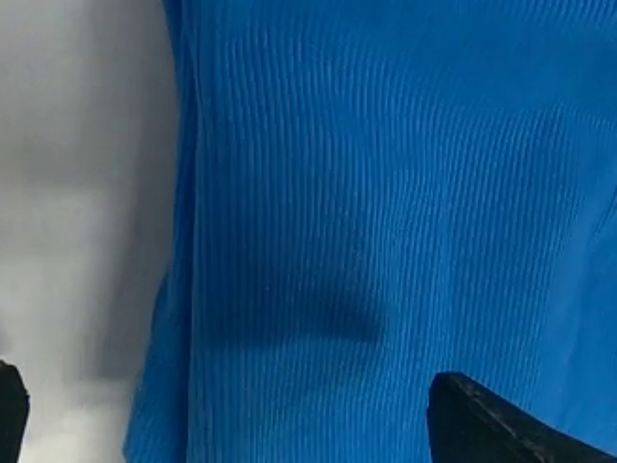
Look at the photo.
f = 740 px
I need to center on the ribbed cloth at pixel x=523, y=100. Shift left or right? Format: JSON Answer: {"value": "right"}
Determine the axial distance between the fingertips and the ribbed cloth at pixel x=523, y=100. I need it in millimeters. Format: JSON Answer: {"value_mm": 49}
